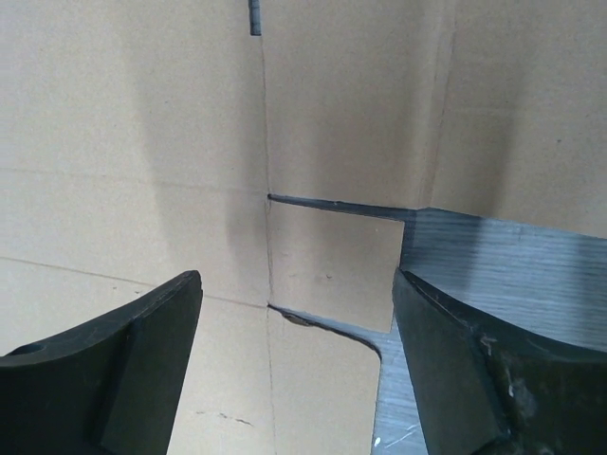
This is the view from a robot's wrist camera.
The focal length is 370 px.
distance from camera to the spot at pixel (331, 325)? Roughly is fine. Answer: 18 cm, roughly.
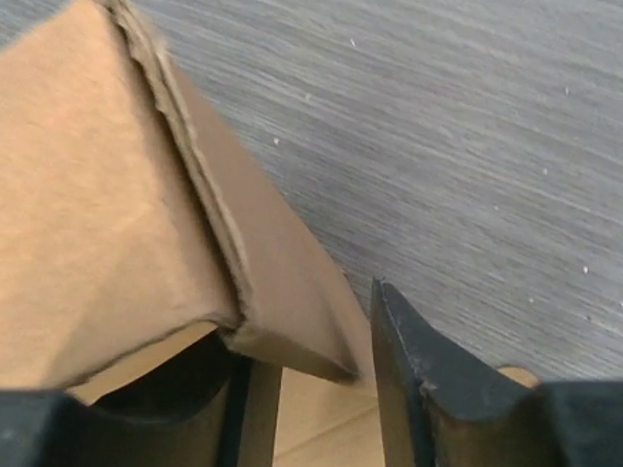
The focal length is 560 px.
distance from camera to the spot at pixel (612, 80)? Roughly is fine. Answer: 25 cm, roughly.
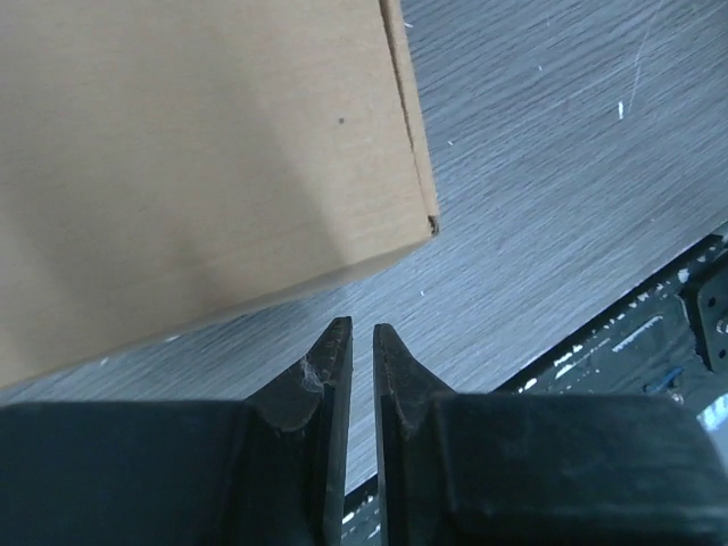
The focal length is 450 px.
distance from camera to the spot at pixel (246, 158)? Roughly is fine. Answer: 11 cm, roughly.
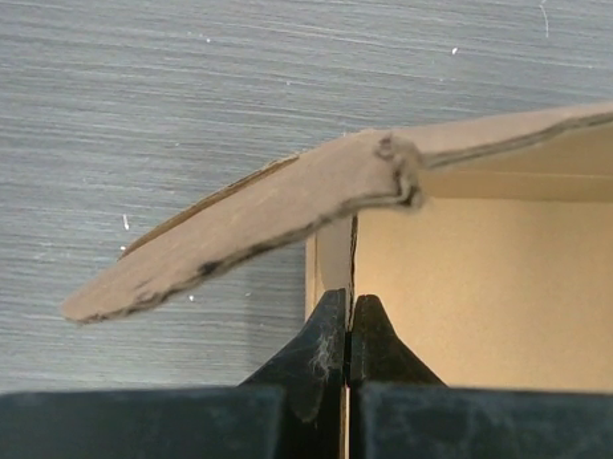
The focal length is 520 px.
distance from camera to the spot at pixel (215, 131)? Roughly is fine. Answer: 37 cm, roughly.
